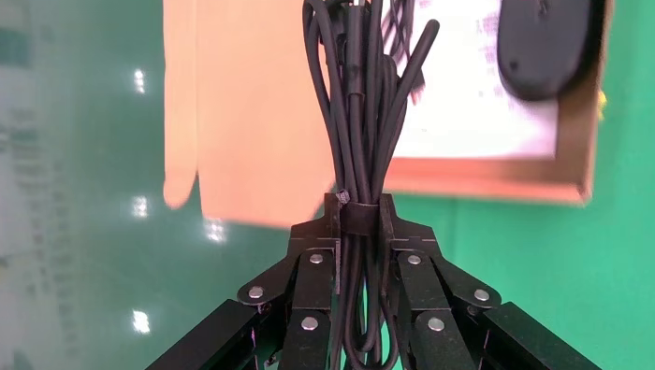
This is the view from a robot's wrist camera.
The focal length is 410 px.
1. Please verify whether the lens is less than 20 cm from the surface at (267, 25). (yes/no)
No.
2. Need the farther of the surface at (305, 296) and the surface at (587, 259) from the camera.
The surface at (587, 259).
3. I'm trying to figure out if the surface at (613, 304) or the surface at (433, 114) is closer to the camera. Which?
The surface at (613, 304).
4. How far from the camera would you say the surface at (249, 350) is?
~9.9 cm.
